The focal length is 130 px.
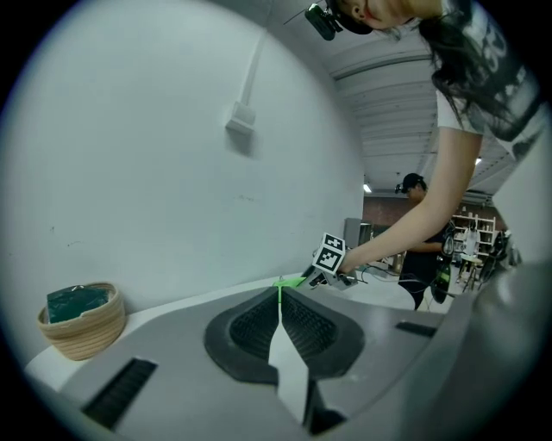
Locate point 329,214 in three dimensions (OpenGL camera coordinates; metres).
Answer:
(0.399, 0.050, -0.918)

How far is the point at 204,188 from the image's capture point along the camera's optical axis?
348mm

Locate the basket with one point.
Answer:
(81, 320)

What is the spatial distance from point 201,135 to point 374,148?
322.6 centimetres

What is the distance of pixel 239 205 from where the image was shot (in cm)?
43.2

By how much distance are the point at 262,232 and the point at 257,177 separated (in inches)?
8.57

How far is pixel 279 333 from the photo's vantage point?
25.1 cm

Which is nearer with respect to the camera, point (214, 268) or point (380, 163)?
point (214, 268)

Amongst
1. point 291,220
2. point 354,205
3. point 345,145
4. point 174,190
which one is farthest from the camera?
point 354,205

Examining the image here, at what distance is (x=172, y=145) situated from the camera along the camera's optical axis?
0.876 feet

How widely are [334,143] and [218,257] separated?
1.116 m

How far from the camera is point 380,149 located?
2.116 meters

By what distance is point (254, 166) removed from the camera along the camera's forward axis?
453 millimetres

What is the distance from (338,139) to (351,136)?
0.523 metres

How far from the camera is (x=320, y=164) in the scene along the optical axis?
0.768 meters

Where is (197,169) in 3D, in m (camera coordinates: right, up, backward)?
(-0.225, 0.148, -0.325)

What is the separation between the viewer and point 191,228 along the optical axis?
33.4cm

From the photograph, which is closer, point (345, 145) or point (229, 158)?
point (229, 158)
